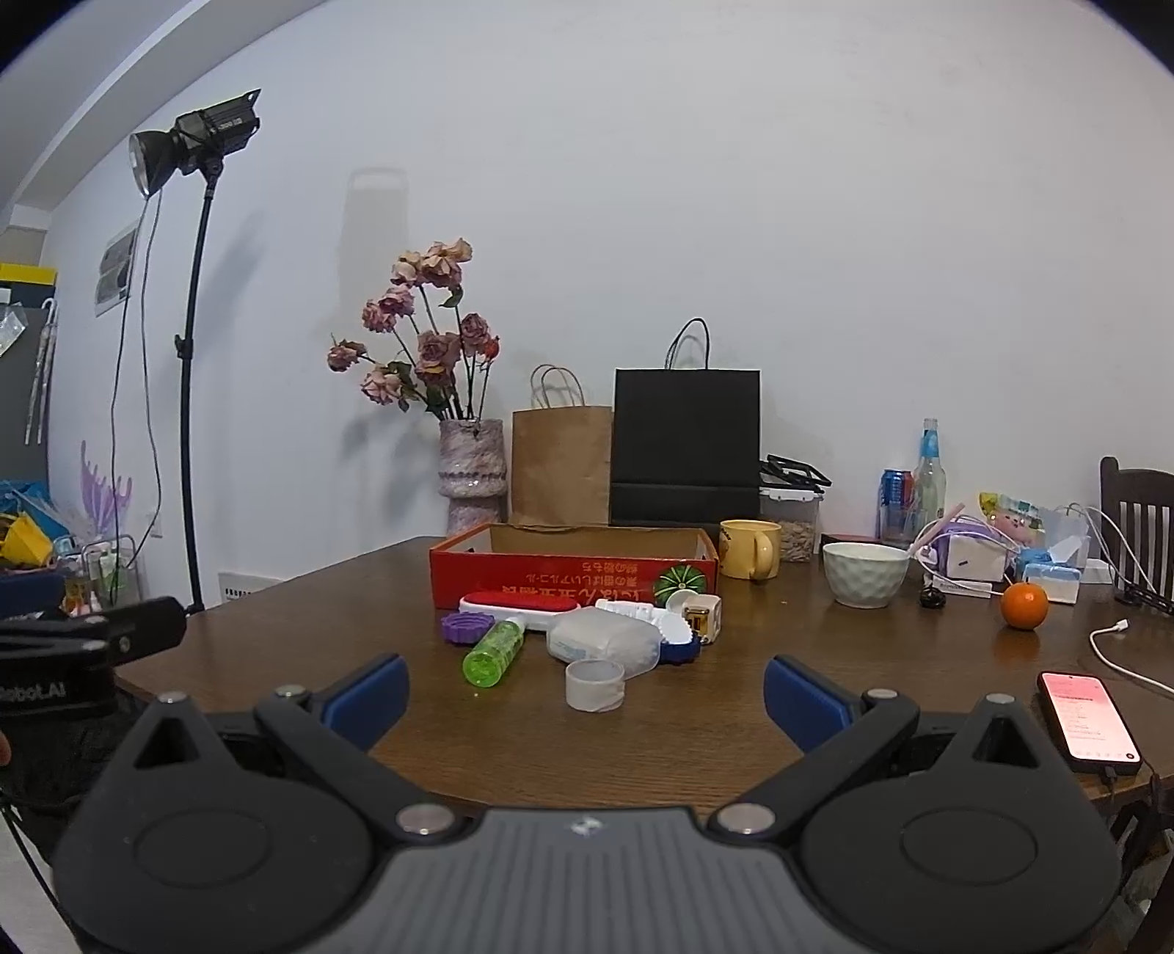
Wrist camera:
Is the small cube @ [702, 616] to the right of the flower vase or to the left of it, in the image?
right
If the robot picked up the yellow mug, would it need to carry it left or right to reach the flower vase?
left
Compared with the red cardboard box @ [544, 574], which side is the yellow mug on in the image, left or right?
right
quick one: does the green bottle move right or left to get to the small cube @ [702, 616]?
right
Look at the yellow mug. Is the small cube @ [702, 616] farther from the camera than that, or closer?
closer
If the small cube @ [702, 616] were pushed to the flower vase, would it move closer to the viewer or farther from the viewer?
farther
